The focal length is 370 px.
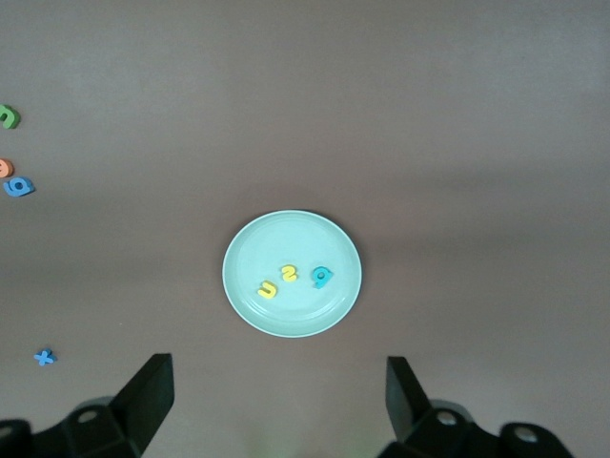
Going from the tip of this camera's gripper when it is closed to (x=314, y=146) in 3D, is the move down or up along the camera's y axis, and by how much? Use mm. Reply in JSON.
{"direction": "up", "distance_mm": 172}

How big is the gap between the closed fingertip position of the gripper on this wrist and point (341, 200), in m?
0.372

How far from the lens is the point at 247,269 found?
1.785 feet

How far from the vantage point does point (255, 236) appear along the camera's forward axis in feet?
1.727

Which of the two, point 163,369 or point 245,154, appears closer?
point 163,369

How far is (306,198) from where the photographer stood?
0.517m

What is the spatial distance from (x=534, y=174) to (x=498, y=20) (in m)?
0.204

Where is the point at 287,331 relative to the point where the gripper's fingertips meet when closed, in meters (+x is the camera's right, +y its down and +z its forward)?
(-0.019, 0.094, 0.397)

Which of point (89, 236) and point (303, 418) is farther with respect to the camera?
point (303, 418)

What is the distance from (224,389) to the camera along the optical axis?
0.616m

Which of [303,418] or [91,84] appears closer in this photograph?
[91,84]

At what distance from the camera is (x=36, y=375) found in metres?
0.605

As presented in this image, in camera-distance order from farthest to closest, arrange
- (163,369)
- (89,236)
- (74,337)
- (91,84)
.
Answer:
(74,337), (89,236), (91,84), (163,369)

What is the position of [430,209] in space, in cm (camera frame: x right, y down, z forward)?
(17.4, -3.0, 52.0)

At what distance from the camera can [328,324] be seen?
1.805 feet

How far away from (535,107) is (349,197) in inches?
10.60

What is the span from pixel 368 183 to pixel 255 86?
19.6 centimetres

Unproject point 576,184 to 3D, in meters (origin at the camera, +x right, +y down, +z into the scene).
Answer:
(0.375, -0.064, 0.509)

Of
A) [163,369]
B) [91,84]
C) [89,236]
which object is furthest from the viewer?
[89,236]

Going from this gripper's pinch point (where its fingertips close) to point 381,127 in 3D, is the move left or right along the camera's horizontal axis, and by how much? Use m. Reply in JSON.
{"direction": "right", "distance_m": 0.109}

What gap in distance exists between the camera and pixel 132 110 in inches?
18.93

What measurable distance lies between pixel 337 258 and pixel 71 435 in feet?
1.480

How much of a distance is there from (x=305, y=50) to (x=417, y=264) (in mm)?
334

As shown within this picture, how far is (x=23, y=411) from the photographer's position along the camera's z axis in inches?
24.63

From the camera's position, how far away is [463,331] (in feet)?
1.900

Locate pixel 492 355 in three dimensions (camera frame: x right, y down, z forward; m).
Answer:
(0.299, 0.202, 0.592)

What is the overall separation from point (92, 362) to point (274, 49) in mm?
558
